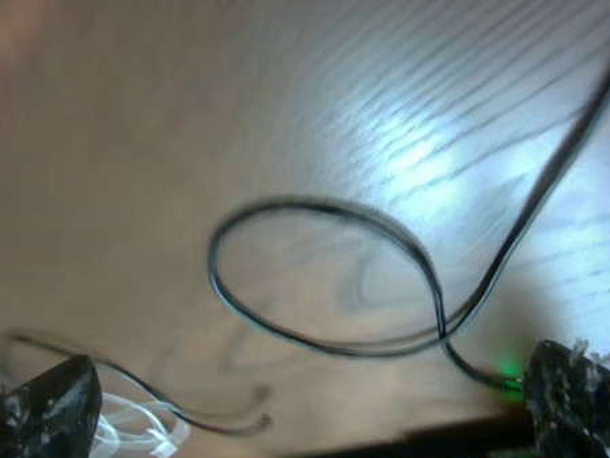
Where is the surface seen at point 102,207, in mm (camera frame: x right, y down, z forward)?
(-117, -13, 253)

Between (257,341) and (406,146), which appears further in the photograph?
(257,341)

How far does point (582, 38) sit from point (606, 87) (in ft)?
0.074

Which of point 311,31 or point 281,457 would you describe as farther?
point 281,457

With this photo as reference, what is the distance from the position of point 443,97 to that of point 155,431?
461 mm

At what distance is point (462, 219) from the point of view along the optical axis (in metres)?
0.216

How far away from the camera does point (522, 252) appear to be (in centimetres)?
22.3

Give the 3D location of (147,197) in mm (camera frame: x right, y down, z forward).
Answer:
(-87, -17, 242)

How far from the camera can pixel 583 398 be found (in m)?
0.076

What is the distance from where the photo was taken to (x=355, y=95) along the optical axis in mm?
183

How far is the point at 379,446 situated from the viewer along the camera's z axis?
0.403 meters

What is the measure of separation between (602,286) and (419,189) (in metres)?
0.114

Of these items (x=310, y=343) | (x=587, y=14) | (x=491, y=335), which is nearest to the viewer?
(x=587, y=14)

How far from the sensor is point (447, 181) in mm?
203

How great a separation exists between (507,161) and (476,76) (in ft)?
0.138

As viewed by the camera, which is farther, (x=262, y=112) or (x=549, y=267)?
(x=549, y=267)

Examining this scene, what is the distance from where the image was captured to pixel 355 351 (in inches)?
12.09

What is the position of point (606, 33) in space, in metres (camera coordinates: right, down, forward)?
(0.104, -0.068, 0.152)

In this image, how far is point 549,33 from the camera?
0.509 ft

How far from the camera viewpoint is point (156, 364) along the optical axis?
1.217 feet

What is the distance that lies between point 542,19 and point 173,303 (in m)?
0.263

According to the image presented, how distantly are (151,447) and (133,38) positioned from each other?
0.483 meters

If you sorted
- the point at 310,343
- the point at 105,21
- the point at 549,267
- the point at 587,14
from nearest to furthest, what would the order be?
1. the point at 587,14
2. the point at 105,21
3. the point at 549,267
4. the point at 310,343
